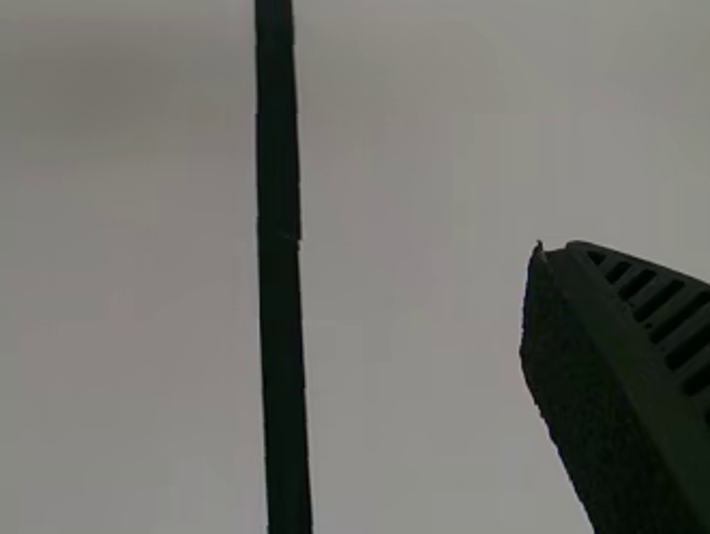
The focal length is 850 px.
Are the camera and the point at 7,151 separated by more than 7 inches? Yes.
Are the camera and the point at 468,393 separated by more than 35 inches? No.
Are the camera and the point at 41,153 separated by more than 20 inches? No.
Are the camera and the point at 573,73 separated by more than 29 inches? No.
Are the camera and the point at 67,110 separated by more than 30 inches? No.
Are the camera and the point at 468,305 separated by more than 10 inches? Yes.
